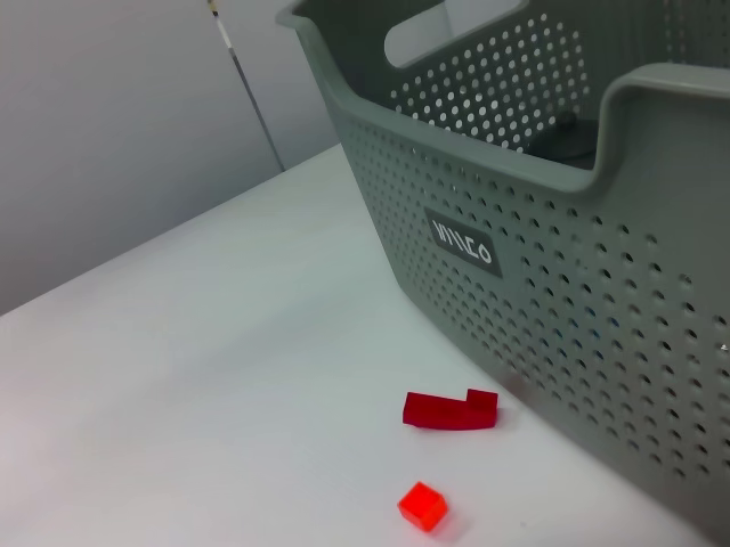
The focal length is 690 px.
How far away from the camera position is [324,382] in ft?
1.384

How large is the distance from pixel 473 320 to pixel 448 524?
97 millimetres

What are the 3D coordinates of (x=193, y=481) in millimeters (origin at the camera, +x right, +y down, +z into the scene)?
(-100, 114, 390)

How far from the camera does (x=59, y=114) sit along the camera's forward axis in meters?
0.731

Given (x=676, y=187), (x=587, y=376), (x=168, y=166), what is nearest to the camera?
(x=676, y=187)

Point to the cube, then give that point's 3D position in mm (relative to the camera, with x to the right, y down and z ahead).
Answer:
[423,506], at (23, 102, 310)

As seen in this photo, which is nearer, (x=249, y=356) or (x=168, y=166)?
(x=249, y=356)

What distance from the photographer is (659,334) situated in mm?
218

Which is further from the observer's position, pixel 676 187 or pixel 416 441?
pixel 416 441

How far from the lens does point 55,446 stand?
1.510 feet

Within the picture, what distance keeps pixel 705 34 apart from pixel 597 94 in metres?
0.084

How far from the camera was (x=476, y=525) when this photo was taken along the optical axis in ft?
1.009

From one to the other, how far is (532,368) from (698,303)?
12.5 cm

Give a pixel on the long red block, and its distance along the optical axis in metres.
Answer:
(449, 410), 0.355 metres

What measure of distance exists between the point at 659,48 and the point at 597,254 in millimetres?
334

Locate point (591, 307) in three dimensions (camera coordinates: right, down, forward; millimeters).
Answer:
(76, 10, 241)

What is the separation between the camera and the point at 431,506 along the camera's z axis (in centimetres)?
30.9

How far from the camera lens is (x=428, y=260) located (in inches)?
14.05

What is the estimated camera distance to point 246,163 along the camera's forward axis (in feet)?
2.744
